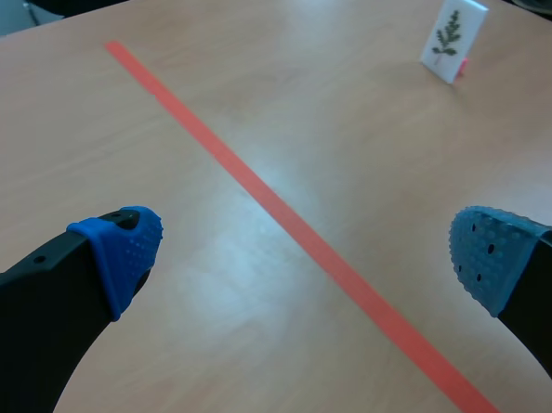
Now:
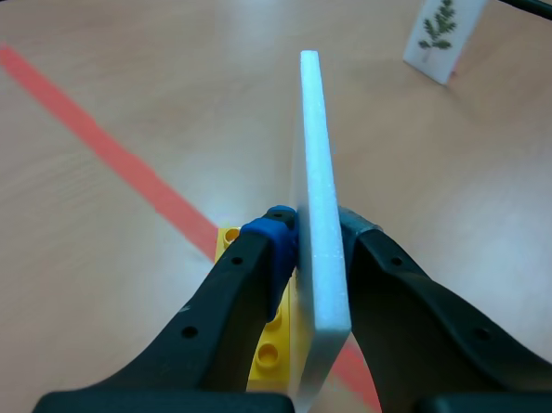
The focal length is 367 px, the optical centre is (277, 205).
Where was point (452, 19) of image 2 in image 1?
[457, 32]
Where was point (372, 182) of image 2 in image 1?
[373, 154]
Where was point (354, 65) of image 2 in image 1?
[376, 65]
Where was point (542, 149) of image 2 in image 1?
[520, 141]
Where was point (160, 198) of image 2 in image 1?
[221, 152]
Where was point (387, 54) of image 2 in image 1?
[406, 56]
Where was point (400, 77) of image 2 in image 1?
[414, 76]
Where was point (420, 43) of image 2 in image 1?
[433, 49]
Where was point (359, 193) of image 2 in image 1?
[361, 161]
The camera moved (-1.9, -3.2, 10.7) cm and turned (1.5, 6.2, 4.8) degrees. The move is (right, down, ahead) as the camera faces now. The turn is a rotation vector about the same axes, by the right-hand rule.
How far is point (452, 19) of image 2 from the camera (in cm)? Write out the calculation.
Same point in image 1: (457, 32)
Lens distortion: small
With the camera's turn undone = (457, 32) rotated by (-1.5, -6.2, -4.8) degrees = (395, 39)
Disparity in x = 395 - 452 = -57 px
Pixels from centre = 395 - 277 = 118 px
Depth = (focal length * move right - pixels from centre * move ahead) / disparity = (367 * (-1.9) - 118 * 10.7) / (-57) = (-697.3 - 1262.6) / (-57) = -1959.9 / (-57) = 34.4 cm
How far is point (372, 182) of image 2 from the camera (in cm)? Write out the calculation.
Same point in image 1: (373, 154)
Lens distortion: small
With the camera's turn undone = (373, 154) rotated by (-1.5, -6.2, -4.8) degrees = (327, 159)
Disparity in x = 327 - 372 = -45 px
Pixels from centre = 327 - 277 = 50 px
Depth = (focal length * move right - pixels from centre * move ahead) / disparity = (367 * (-1.9) - 50 * 10.7) / (-45) = (-697.3 - 535) / (-45) = -1232.3 / (-45) = 27.4 cm
